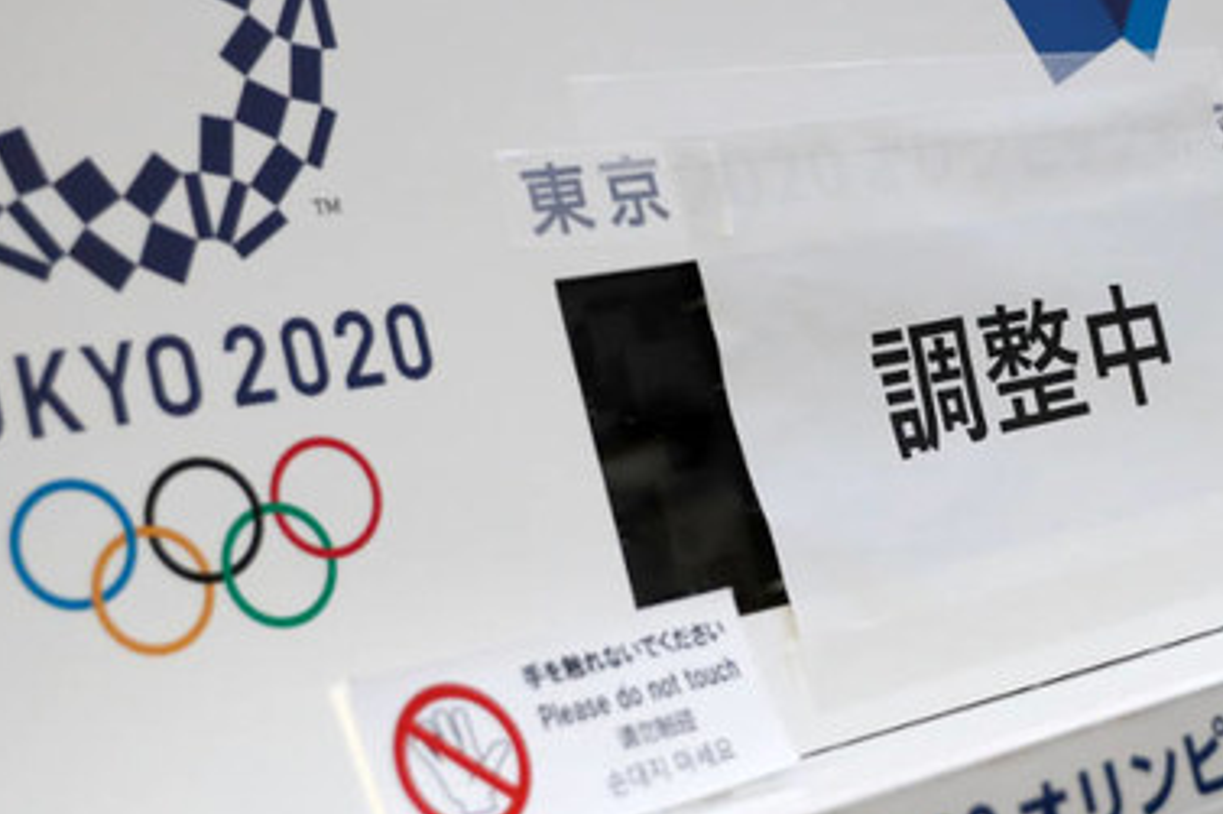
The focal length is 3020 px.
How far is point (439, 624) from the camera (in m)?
1.55
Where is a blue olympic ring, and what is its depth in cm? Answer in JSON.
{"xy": [24, 520], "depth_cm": 145.3}
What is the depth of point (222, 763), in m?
1.47
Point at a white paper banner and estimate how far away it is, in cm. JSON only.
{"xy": [994, 348], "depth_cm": 176.5}
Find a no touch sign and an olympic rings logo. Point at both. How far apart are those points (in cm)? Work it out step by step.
No touch sign: pixel (562, 734), depth: about 147.6 cm
Olympic rings logo: pixel (189, 552), depth: about 148.9 cm
Gap in the image plane: about 20.5 cm
Depth gap = 148.9 - 147.6 = 1.3 cm
Straight-line distance = sqrt(gap in the image plane^2 + depth gap^2) = sqrt(20.5^2 + 1.3^2) = 20.5 cm
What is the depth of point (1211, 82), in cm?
192.9
